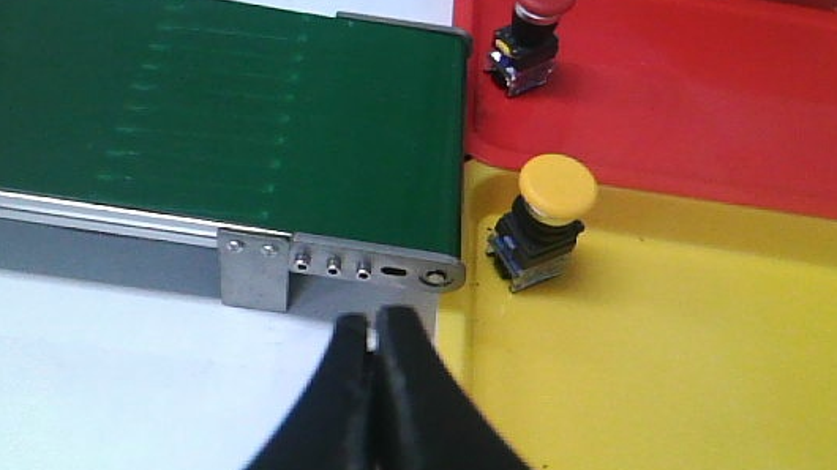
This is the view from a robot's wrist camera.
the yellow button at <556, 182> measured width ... 3.6 centimeters
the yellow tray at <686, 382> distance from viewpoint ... 39.7 centimeters
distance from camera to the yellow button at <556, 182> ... 37.4 centimeters
